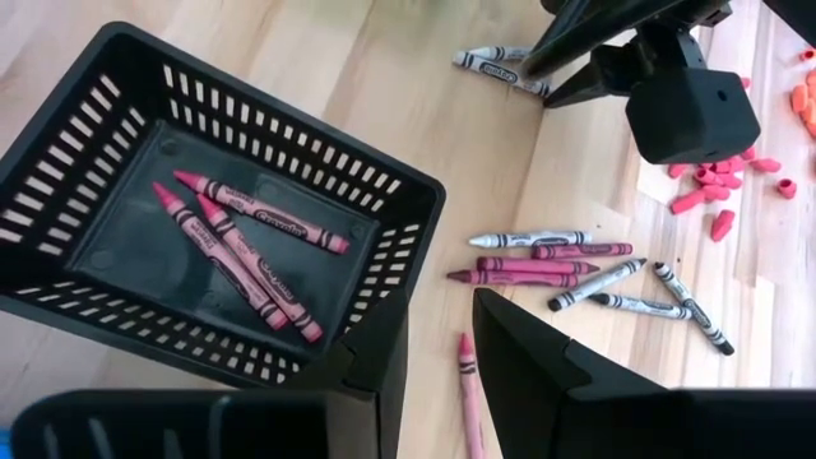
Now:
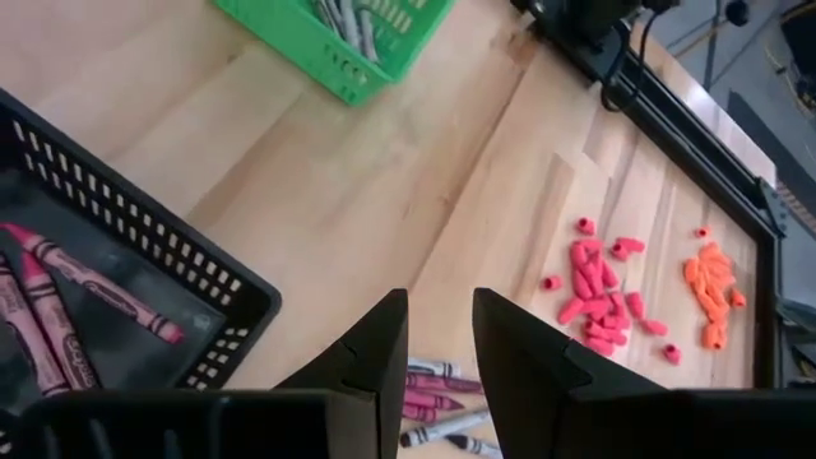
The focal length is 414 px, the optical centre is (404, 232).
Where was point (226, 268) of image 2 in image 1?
[387, 170]
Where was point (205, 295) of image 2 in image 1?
[356, 205]
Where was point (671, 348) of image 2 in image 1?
[786, 183]
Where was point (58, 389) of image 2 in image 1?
[268, 305]
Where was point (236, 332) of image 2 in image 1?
[401, 230]
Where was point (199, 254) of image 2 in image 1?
[357, 162]
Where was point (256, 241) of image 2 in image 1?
[382, 148]
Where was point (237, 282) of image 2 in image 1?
[397, 182]
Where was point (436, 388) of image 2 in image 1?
[573, 255]
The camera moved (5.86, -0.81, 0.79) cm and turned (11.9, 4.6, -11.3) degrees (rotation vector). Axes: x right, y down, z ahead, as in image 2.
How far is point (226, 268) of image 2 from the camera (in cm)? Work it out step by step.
Match in image 1: (387, 170)
Lens distortion: small
Corrected for the turn = (387, 170) rotated by (-11.9, -4.6, 11.3) degrees = (358, 250)
Parallax in x = 358 - 226 = 132 px
Pixels from centre = 358 - 404 = -46 px
Depth = (focal length × move right - pixels from centre × move ahead) / parallax = (414 × 5.86 - (-46) × 0.79) / 132 = (2426.04 - (-36.34)) / 132 = 2462.38 / 132 = 18.7 cm
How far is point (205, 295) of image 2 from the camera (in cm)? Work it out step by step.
Match in image 1: (356, 205)
Lens distortion: small
Corrected for the turn = (356, 205) rotated by (-11.9, -4.6, 11.3) degrees = (319, 279)
Parallax in x = 319 - 205 = 114 px
Pixels from centre = 319 - 404 = -85 px
Depth = (focal length × move right - pixels from centre × move ahead) / parallax = (414 × 5.86 - (-85) × 0.79) / 114 = (2426.04 - (-67.15)) / 114 = 2493.19 / 114 = 21.9 cm
